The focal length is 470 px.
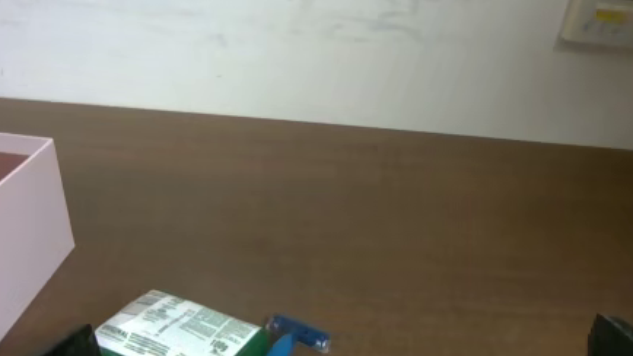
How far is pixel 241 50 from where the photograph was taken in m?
0.58

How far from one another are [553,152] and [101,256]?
0.56 metres

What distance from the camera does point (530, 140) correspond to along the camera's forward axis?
25.67 inches

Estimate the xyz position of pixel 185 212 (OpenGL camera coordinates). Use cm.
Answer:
(-11.6, -3.1, -42.4)

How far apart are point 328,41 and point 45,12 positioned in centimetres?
33.2

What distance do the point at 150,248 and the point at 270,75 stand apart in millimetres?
296

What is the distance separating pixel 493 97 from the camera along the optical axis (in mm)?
617

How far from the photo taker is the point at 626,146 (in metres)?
0.66

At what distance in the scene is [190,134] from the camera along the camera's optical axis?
562 mm

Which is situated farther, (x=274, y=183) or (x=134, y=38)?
(x=134, y=38)

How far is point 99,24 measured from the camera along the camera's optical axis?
560mm

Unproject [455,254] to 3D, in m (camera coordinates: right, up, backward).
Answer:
(0.121, -0.067, -0.409)

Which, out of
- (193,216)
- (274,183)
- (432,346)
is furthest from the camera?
(274,183)

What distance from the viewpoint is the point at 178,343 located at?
254mm

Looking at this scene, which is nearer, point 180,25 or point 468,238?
point 468,238

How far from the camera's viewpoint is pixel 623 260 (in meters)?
0.43

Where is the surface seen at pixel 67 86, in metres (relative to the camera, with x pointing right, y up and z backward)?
(-0.312, 0.114, -0.597)

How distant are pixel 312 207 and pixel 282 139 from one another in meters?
0.15

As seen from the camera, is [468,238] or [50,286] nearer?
[50,286]

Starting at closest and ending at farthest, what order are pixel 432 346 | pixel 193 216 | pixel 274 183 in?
pixel 432 346, pixel 193 216, pixel 274 183

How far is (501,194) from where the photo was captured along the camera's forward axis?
20.06 inches

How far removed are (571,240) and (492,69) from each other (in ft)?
0.82

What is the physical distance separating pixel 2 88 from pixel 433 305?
1.898ft
